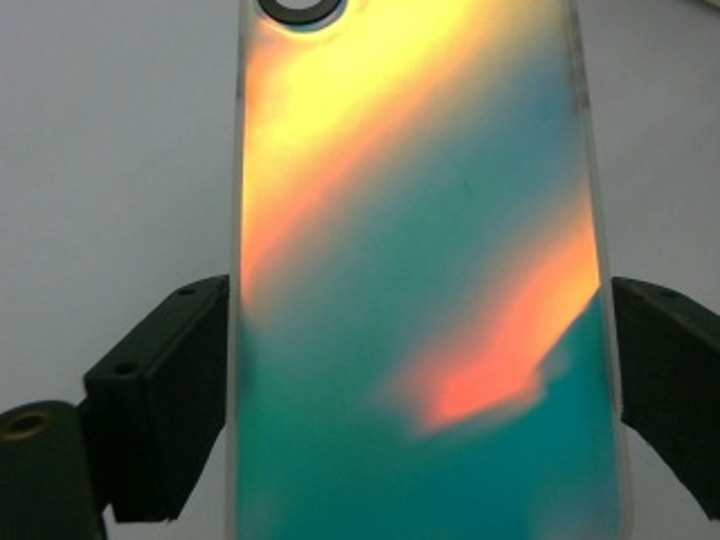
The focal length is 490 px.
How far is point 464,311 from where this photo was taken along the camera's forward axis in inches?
3.15

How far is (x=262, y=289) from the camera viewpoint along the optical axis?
8.0 centimetres

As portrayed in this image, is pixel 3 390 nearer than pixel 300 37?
No

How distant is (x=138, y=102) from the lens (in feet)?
0.800

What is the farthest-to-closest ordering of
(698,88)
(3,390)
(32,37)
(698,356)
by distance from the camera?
1. (32,37)
2. (698,88)
3. (3,390)
4. (698,356)

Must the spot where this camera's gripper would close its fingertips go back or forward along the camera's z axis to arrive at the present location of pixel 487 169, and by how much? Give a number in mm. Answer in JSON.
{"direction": "back", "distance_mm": 30}

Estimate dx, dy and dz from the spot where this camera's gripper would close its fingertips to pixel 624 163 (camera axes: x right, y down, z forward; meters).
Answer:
(0.104, -0.055, 0.099)

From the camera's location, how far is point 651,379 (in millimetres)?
80

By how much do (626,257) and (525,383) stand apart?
138mm

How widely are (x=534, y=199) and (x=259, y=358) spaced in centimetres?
5.3

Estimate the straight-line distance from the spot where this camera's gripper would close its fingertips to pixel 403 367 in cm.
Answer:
3.6

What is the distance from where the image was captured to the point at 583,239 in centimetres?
8.3

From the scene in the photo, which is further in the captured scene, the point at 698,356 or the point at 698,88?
the point at 698,88

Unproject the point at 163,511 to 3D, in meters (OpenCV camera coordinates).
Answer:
(-0.030, 0.037, 0.075)

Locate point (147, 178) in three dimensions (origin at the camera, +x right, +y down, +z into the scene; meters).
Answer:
(-0.095, -0.041, 0.221)

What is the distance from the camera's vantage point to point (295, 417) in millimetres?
77

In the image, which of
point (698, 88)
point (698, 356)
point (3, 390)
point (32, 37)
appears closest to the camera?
point (698, 356)

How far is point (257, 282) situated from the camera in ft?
0.262

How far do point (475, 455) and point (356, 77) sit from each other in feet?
0.220

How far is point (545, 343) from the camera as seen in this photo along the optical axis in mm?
81

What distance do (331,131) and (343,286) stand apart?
0.088ft

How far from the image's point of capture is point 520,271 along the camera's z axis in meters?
0.081

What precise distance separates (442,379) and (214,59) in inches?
9.27

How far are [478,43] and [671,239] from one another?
0.153 m

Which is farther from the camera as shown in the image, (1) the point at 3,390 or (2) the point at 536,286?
(1) the point at 3,390

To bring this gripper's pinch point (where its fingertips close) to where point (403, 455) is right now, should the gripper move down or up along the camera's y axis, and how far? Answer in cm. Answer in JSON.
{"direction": "down", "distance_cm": 2.2}

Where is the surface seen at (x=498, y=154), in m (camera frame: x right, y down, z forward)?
(0.024, -0.020, 0.083)
